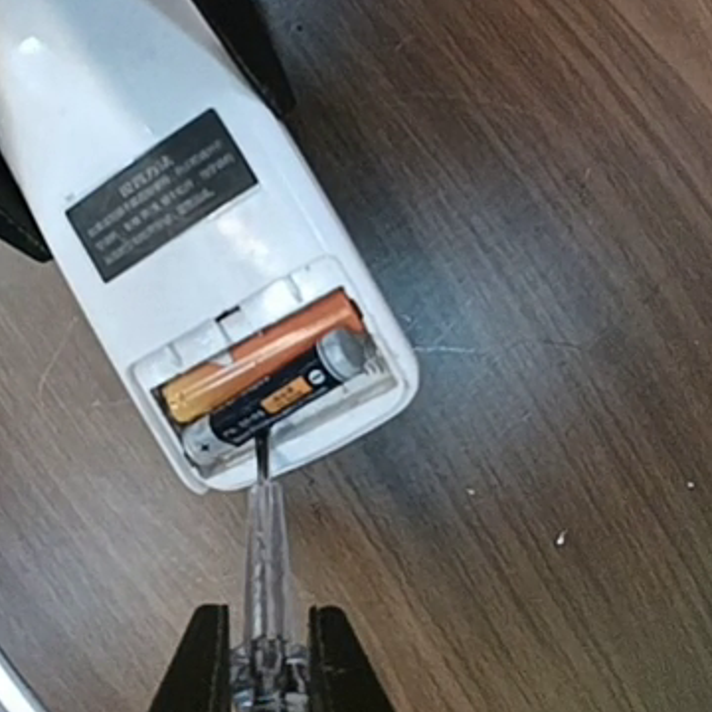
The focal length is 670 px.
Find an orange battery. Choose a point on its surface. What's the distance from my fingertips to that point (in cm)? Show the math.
Where the fingertips would meet: at (269, 637), depth: about 9.2 cm
Orange battery: at (212, 382), depth: about 12.9 cm
Ahead = object depth - fingertip depth = 12.9 - 9.2 = 3.7 cm
Right of the fingertips: about -1.1 cm
Down from the fingertips: about -3.4 cm
Distance = sqrt(ahead^2 + right^2 + down^2) = sqrt(3.7^2 + (-1.1)^2 + (-3.4)^2) = 5.1 cm
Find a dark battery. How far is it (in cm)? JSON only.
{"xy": [339, 356], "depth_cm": 12.3}
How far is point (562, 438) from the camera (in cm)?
16.1
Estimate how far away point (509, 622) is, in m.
0.159
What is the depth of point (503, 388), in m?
0.163
